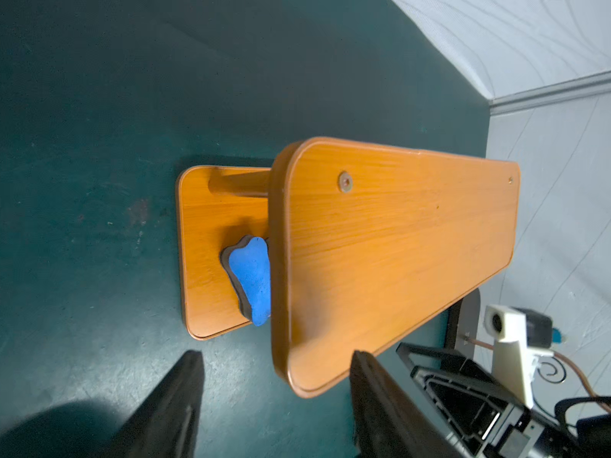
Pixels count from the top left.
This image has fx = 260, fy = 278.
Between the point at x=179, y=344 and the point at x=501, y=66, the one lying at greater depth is the point at x=501, y=66.
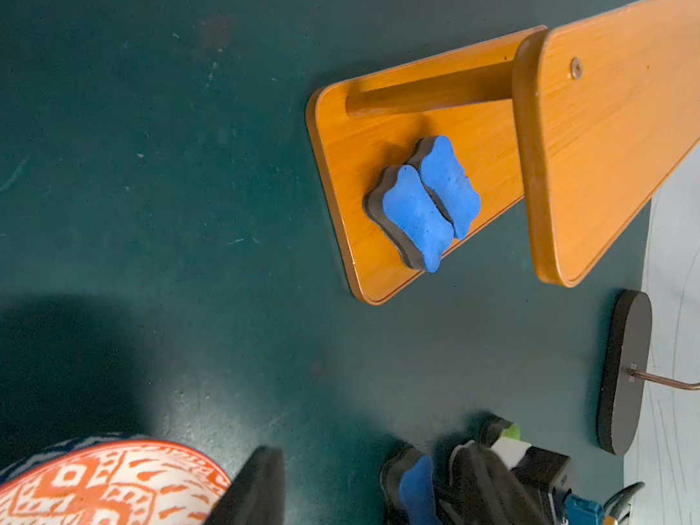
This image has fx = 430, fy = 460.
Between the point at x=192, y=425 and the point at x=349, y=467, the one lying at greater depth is the point at x=349, y=467.
